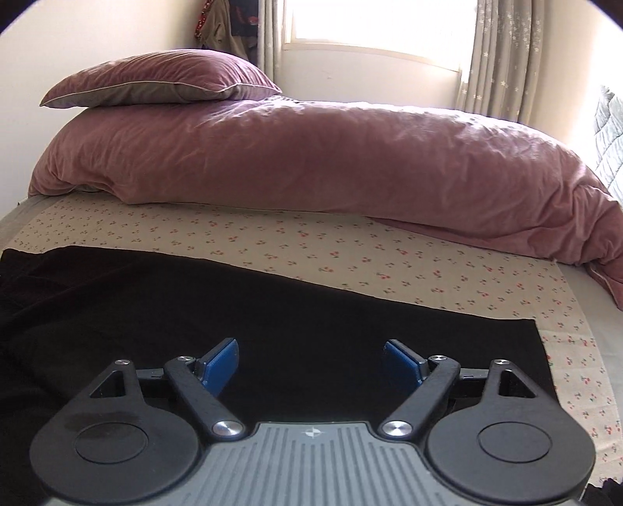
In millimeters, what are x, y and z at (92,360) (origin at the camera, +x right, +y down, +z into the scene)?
(-242, 94, 231)

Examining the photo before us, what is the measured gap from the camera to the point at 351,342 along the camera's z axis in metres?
0.290

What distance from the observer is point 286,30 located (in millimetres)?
1646

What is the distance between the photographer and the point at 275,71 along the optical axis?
1.822m

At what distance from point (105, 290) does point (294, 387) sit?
10.83 inches

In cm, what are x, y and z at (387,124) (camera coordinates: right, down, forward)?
(11.3, -23.7, 40.6)

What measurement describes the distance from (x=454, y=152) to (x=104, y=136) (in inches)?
26.13

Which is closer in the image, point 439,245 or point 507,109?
point 439,245

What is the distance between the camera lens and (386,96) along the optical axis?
1821 mm

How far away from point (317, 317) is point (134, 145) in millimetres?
451

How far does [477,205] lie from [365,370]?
33.3cm

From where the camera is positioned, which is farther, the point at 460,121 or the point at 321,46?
the point at 321,46

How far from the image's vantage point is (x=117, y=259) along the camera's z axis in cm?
34.4

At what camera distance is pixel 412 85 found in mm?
1699

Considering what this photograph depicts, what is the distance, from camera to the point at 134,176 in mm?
431

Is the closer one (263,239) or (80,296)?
(80,296)

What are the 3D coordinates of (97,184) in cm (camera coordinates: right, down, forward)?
(-48.3, -19.7, 47.9)

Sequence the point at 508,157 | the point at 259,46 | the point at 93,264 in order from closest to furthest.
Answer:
the point at 93,264, the point at 508,157, the point at 259,46

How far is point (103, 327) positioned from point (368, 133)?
44.8cm

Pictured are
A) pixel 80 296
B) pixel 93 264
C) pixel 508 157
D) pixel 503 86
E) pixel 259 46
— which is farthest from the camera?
pixel 259 46

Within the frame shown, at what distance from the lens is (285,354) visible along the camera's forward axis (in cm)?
27.3

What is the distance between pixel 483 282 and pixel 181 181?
19.82 inches

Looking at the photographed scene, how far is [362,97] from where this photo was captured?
1.881 metres
